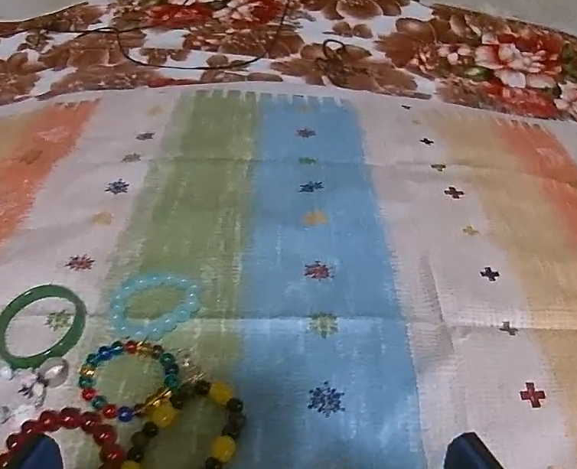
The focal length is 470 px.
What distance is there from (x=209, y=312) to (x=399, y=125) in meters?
0.378

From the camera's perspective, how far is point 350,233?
397 mm

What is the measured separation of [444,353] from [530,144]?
16.44 inches

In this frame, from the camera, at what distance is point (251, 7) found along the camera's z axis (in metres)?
0.893

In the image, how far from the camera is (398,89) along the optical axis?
0.689 metres

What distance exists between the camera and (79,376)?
10.72 inches

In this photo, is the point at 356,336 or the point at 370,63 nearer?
the point at 356,336

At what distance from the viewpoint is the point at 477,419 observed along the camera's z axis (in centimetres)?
25.8

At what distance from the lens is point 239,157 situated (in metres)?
0.495

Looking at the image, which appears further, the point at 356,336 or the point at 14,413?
the point at 356,336

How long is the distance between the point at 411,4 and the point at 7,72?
785 millimetres

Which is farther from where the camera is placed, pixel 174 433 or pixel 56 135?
pixel 56 135

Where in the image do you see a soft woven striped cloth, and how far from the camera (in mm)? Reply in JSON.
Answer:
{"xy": [411, 350], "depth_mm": 301}

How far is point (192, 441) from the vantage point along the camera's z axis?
24.3 centimetres

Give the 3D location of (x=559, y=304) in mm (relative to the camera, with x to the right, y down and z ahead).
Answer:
(226, 50, 341)

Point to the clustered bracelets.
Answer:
(135, 404)

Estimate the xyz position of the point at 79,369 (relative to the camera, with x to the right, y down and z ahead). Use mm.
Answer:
(-137, 85, 277)

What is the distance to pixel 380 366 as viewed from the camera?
0.290 meters

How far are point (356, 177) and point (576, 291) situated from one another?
0.240 meters
